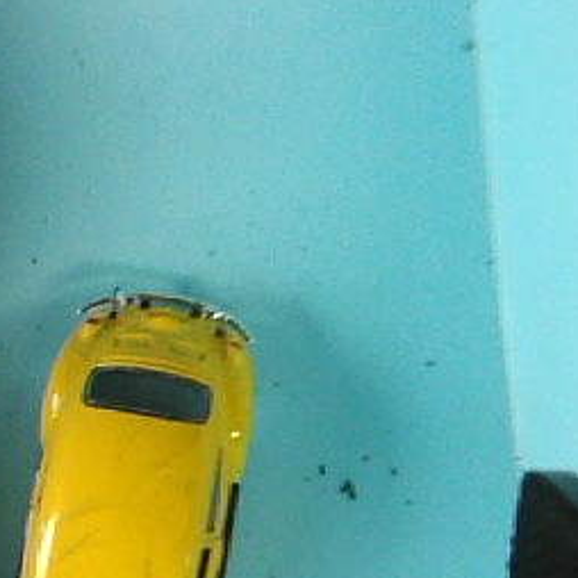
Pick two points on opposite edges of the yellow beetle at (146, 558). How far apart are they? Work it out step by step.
Actual size ≈ 4.1 cm
Edges: (27, 533), (225, 575)
Size in pixels = √((225 − 27)² + (575 − 533)²) = 202 px
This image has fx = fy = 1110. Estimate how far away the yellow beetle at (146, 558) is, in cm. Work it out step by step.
Depth = focal length × actual size / size in pixels = 1110 × 4.1 / 202 = 22.5 cm
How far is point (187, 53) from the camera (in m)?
0.274
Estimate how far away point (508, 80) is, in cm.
26.1
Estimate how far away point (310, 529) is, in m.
0.260
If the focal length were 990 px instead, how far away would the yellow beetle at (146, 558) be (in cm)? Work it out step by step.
Depth = focal length × actual size / size in pixels = 990 × 4.1 / 202 = 20.1 cm
